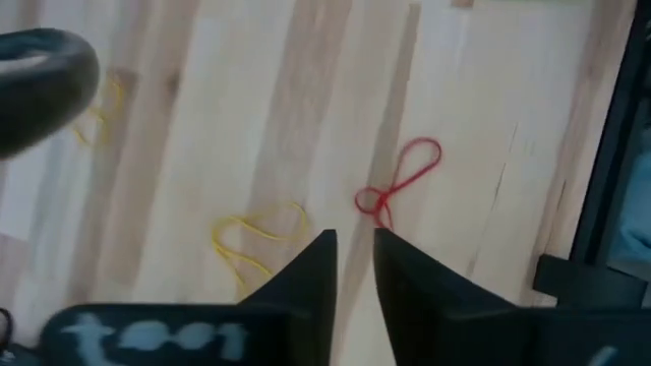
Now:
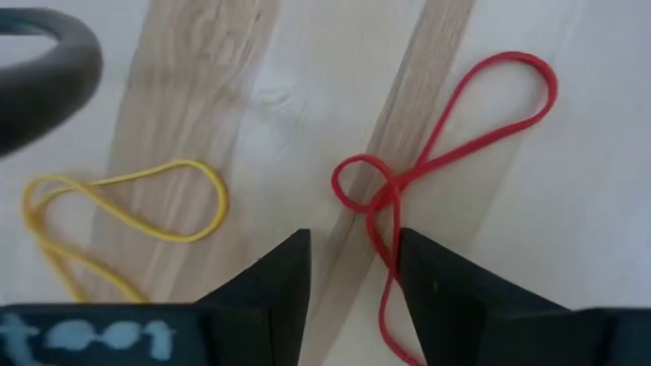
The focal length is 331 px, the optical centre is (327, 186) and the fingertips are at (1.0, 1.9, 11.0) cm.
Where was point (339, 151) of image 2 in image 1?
[355, 187]
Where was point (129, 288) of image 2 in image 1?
[262, 267]
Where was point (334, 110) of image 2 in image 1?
[348, 167]
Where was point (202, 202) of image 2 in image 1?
[294, 220]
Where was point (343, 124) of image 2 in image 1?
[353, 172]
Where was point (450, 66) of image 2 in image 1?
[396, 143]
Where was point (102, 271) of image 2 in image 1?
[248, 260]
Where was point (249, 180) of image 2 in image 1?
[315, 206]
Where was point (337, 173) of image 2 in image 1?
[356, 197]
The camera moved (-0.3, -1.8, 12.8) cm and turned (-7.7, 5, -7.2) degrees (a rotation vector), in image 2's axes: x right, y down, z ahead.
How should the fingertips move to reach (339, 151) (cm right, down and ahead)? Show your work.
Match in image 1: (355, 187)
Lens distortion: small, but the point shifts too little to triangulate reliably
Depth ≈ 10.3 cm
Right of the camera = (x - centre x) × depth / focal length = (339 - 327) × 10.3 / 331 = 0.4 cm
Down from the camera = (y - centre y) × depth / focal length = (151 - 186) × 10.3 / 331 = -1.1 cm
From the fingertips = (right, down, depth) - fingertips = (0.4, -1.1, 10.3) - (1.0, 1.9, 11.0) = (-0.6, -3.0, -0.7) cm
Between the fingers? no
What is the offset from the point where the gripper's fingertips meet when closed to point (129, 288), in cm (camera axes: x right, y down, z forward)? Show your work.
Match in image 1: (262, 267)
Lens distortion: small
Without the rotation = (262, 267) rotated by (7.7, -5, 7.2) degrees = (226, 212)
Disparity in x = 226 - 129 = 97 px
Pixels from centre = 226 - 327 = -101 px
Depth = (focal length × move right - pixels from centre × move ahead) / disparity = (331 × (-0.3) - (-101) × 12.8) / 97 = (-99.3 - (-1292.8)) / 97 = 1193.5 / 97 = 12.3 cm
Right of the camera = (x - centre x) × depth / focal length = (129 - 327) × 12.3 / 331 = -7.4 cm
Down from the camera = (y - centre y) × depth / focal length = (288 - 186) × 12.3 / 331 = 3.8 cm
From the fingertips = (right, down, depth) - fingertips = (-7.4, 3.8, 12.3) - (1.0, 1.9, 11.0) = (-8.4, 1.9, 1.3) cm
Between the fingers? no
